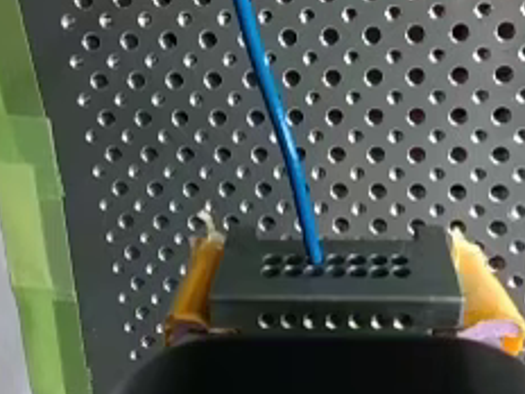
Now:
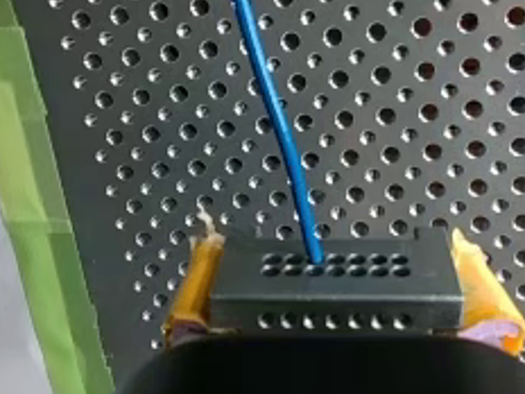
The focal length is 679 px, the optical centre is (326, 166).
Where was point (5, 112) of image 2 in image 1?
[24, 190]
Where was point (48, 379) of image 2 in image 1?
out of view
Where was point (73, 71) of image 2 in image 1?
[93, 161]
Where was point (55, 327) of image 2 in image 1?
[50, 385]
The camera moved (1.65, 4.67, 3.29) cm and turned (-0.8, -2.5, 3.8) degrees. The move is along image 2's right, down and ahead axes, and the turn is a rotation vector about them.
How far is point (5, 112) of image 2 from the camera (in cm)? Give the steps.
In image 1: (24, 190)
Lens distortion: small
Corrected for the turn = (24, 190) rotated by (0.8, 2.5, -3.8) degrees = (61, 199)
Parallax in y = 199 - 112 = 87 px
Pixels from centre = 199 - 166 = 33 px
Depth = (focal length * move down - pixels from centre * move ahead) / parallax = (679 * 4.67 - 33 * 3.29) / 87 = (3170.93 - 108.57) / 87 = 3062.36 / 87 = 35.2 cm
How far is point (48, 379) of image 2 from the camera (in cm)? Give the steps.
In image 1: out of view, so can't triangulate
Depth by eye ~ 43.2 cm
